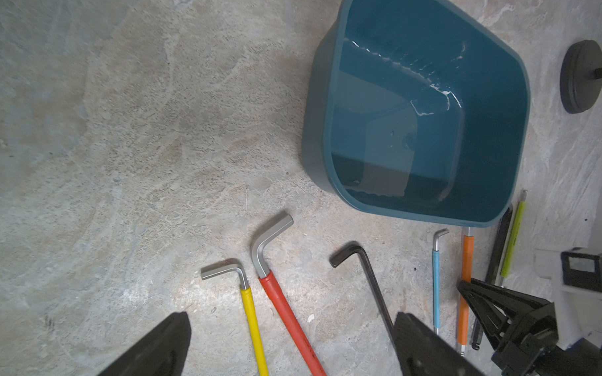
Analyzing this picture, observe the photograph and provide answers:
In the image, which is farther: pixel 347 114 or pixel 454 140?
pixel 454 140

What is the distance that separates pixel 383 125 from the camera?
24.2 centimetres

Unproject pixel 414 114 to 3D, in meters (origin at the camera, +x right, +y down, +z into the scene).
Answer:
(0.129, -0.078, 0.260)

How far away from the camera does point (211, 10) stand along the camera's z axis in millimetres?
170

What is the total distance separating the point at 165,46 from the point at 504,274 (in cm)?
53.0

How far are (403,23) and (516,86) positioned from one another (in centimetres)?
14.8

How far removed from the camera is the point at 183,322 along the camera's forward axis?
0.084m

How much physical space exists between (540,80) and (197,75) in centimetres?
51.1

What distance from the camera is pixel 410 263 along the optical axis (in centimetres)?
28.3

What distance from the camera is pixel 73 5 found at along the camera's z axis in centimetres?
13.8

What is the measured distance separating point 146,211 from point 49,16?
0.125 m

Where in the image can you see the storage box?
(314,141)

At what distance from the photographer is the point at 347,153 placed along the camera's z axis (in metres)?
0.227

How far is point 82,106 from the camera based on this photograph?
0.142 m

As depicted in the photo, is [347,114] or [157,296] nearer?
[157,296]

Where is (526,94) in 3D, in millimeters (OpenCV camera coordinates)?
(233, -90, 242)

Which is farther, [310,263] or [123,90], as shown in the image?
[310,263]

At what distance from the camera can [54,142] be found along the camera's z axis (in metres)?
0.137
